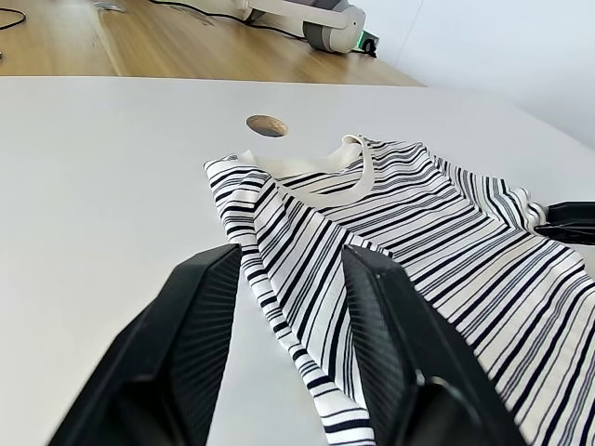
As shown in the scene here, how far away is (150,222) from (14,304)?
8.3 cm

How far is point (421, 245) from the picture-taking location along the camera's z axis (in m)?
0.25

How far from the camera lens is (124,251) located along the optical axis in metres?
0.18

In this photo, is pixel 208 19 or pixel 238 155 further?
pixel 208 19

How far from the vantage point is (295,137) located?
334 millimetres

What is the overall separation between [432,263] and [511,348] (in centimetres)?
7.9

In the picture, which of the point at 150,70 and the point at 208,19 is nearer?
the point at 150,70

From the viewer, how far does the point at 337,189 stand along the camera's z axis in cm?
27.3

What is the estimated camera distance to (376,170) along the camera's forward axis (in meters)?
0.31

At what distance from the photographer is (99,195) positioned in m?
0.20

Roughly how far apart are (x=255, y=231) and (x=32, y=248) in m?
0.13

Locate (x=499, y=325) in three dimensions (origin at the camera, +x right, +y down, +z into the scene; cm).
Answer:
(14.7, 6.5, 21.0)

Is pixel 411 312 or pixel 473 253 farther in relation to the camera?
pixel 473 253

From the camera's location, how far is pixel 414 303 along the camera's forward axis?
0.06 metres

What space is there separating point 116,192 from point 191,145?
0.09 m

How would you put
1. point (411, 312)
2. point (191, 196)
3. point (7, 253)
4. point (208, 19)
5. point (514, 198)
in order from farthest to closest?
point (208, 19)
point (514, 198)
point (191, 196)
point (7, 253)
point (411, 312)

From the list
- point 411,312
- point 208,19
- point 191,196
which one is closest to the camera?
point 411,312

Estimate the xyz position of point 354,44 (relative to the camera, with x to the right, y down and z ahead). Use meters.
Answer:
(0.125, -0.466, 0.674)

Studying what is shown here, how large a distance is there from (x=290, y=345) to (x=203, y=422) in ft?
0.32

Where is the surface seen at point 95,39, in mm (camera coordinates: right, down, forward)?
(-288, -279, 388)

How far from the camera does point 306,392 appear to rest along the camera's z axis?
6.01 inches

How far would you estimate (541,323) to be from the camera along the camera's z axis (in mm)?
221

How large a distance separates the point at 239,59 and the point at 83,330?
0.48 m
